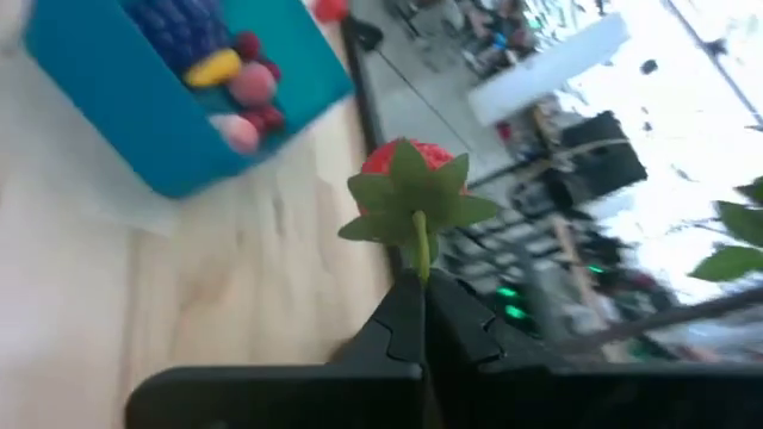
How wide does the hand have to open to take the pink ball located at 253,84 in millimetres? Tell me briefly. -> 33 millimetres or so.
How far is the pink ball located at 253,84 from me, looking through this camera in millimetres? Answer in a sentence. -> It's roughly 284 millimetres from the lens.
